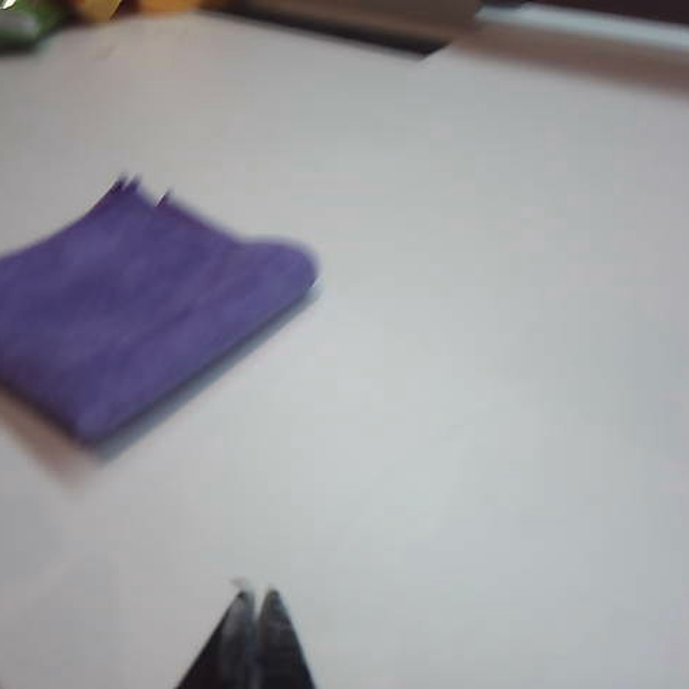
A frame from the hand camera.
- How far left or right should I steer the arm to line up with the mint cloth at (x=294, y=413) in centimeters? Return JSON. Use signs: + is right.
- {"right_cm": null}
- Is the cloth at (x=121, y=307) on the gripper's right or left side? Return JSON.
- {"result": "left"}
